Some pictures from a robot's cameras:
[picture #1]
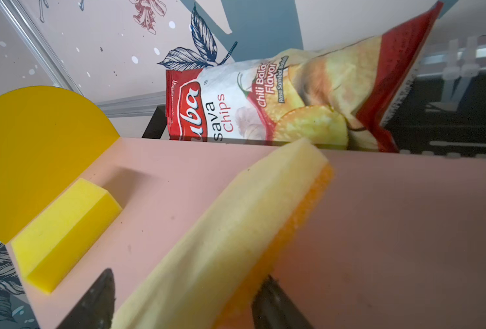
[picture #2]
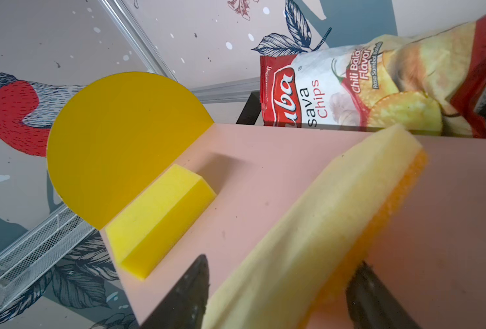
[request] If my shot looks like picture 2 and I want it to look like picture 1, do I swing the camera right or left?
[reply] right
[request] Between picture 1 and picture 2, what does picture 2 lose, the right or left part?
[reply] right
